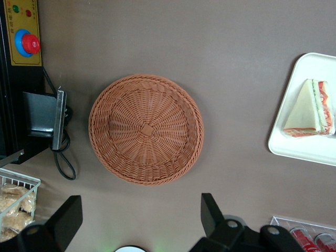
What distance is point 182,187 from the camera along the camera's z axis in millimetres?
616

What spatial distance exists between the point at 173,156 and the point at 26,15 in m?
0.481

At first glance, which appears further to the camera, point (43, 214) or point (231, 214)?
point (43, 214)

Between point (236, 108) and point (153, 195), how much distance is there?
35.6cm

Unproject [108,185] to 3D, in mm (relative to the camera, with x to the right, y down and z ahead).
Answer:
(-189, 177, 632)

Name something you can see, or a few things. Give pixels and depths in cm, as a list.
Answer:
- tray (299, 149): 55.5 cm
- sandwich (309, 113): 45.8 cm
- basket (146, 129): 54.7 cm

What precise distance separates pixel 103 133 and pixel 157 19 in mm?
318

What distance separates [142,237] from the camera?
0.683 meters

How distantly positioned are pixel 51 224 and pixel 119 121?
1.486 ft

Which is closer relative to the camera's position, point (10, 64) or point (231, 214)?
point (10, 64)

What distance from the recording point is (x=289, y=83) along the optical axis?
0.504 m

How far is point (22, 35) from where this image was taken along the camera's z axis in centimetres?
44.4

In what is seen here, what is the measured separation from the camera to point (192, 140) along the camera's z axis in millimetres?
529

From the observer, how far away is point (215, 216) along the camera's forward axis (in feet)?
0.378

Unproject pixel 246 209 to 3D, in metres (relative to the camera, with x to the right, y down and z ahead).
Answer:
(0.237, 0.249, 0.624)

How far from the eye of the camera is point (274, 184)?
0.593 m

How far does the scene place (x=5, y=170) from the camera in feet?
2.081
